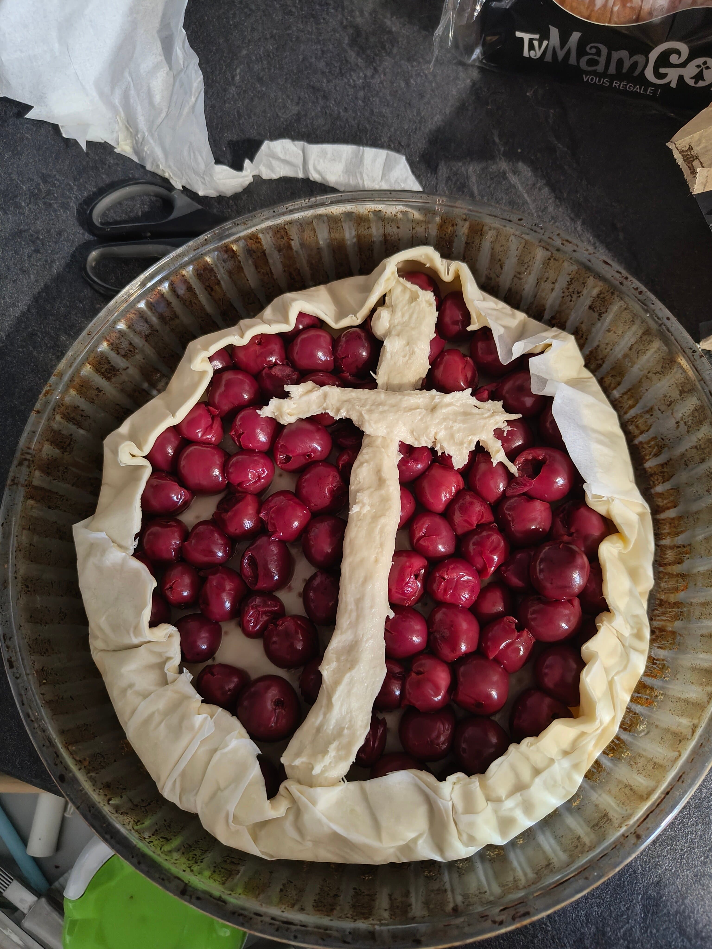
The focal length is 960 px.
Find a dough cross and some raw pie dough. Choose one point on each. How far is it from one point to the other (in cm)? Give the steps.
Dough cross: at (376, 517), depth ≈ 36.9 cm
Raw pie dough: at (411, 797), depth ≈ 34.1 cm
Difference across the image ≈ 9.9 cm
Depth difference = 36.9 - 34.1 = 2.8 cm
Distance = √(difference across the image² + depth difference²) = √(9.9² + 2.8²) = 10.3 cm
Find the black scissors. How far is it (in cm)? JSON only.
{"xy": [142, 231], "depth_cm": 46.7}
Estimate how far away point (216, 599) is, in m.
0.378
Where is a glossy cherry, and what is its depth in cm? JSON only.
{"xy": [560, 673], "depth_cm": 36.2}
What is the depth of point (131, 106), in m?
0.476
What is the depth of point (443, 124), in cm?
49.3
